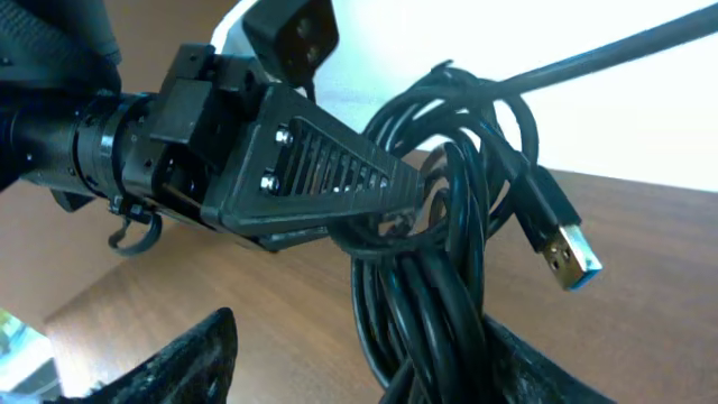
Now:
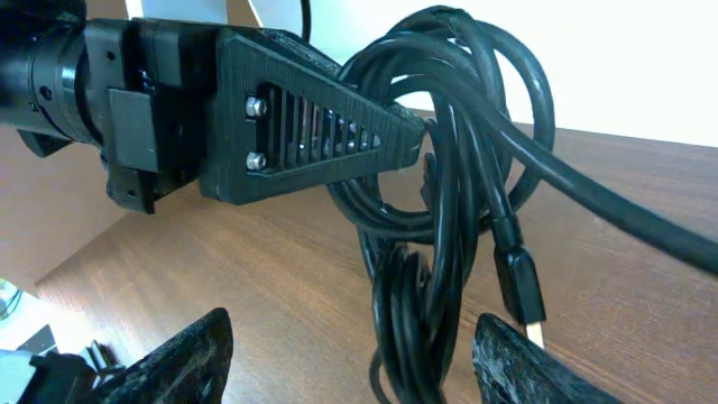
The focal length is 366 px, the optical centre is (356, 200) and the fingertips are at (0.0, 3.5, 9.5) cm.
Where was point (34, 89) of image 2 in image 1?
[73, 154]
